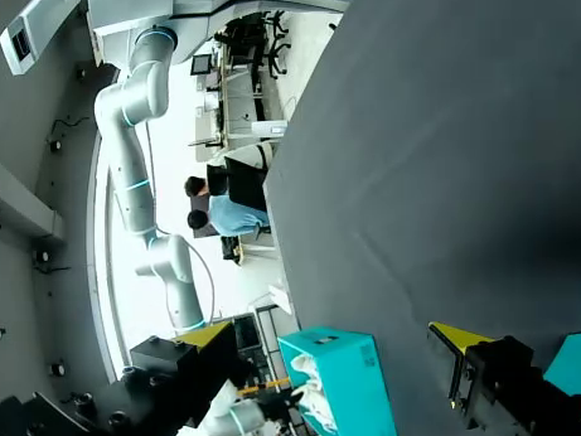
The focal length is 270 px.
The photo places pixel column 194, row 97 at a depth of 3.88 m.
Comparing pixel column 253, row 159 and pixel column 436, row 177, the more distant object is pixel column 253, row 159.
Along the camera's viewing axis, pixel column 294, row 91 is 2.96 m out.
Pixel column 109, row 276 appears at a camera distance of 2.80 m.
The estimated distance from pixel column 253, row 159 to pixel column 294, row 91 is 1.12 m.
Taking pixel column 468, row 170 as the reference, pixel column 398, row 345 is farther away by 0.16 m.
The segment joining pixel column 468, row 170 and pixel column 109, row 276 has a length of 3.70 m.
